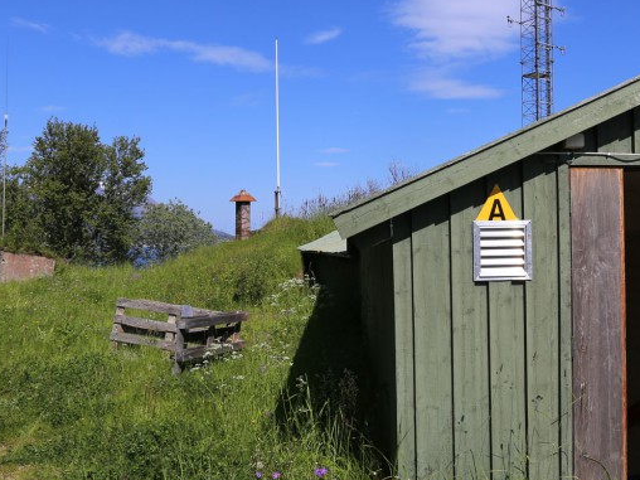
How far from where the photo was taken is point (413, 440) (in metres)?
4.77

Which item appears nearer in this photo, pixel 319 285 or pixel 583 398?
pixel 583 398

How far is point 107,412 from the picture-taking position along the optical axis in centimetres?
740

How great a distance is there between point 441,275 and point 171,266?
13147mm

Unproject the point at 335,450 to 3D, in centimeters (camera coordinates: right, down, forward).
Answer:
(15, 177, 551)

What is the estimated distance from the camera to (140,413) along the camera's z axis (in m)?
7.12

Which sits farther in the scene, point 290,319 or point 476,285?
point 290,319

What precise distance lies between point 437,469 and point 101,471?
9.69 feet

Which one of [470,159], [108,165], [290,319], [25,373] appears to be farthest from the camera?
[108,165]

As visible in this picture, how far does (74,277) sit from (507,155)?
1567 centimetres

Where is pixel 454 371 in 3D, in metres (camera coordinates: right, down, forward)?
(1.02, 0.98, 4.79)

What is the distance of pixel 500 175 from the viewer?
4835mm

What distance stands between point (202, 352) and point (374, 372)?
2705 millimetres

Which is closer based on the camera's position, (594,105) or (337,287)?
(594,105)

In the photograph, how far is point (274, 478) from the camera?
16.1 ft

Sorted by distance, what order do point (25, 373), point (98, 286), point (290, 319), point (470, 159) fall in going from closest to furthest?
point (470, 159)
point (25, 373)
point (290, 319)
point (98, 286)

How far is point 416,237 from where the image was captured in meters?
4.81

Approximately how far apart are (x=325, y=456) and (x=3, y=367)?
5631mm

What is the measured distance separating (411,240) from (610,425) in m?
2.10

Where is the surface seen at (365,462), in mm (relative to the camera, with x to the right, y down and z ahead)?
(398, 1844, 5380)

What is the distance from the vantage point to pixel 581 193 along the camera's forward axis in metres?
4.86

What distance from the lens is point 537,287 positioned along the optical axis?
15.9ft

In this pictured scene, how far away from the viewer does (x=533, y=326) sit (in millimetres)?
4816
